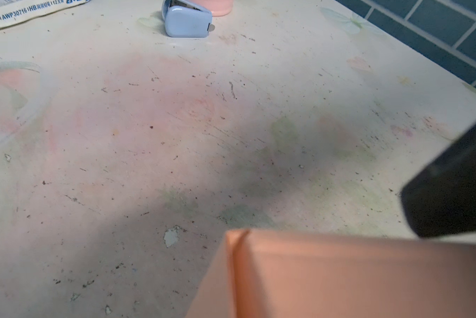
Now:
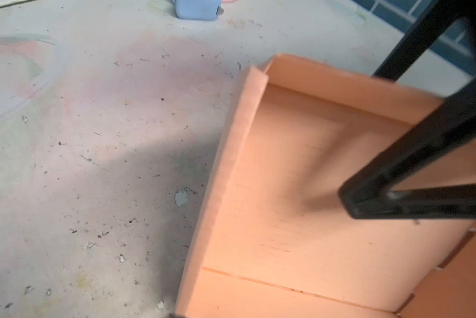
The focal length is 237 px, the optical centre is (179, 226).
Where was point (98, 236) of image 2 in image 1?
[83, 285]
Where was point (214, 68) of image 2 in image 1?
[205, 89]
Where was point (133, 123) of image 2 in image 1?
[120, 155]
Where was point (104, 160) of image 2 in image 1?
[90, 198]
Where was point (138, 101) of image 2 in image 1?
[126, 130]
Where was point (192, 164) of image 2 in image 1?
[182, 198]
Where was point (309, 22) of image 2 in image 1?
[303, 33]
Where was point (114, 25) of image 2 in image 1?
[101, 48]
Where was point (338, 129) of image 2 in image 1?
moved
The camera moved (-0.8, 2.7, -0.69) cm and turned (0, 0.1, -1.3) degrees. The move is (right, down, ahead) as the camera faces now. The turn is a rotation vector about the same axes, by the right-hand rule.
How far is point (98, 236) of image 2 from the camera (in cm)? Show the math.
Match in image 1: (83, 285)
Lens distortion: small
With the camera's turn undone = (83, 285) rotated by (0, -0.1, 1.3) degrees = (81, 283)
Disparity in y = 283 - 236 = 47 px
Pixels from centre = 283 - 226 = 57 px
Depth = (focal length * move down - pixels from centre * move ahead) / disparity = (237 * 2.7 - 57 * (-0.69)) / 47 = (639.9 - (-39.33)) / 47 = 679.23 / 47 = 14.5 cm
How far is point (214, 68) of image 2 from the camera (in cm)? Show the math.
Match in image 1: (205, 89)
Lens distortion: small, but non-square pixels can throw off triangulation
Depth ≈ 26.5 cm
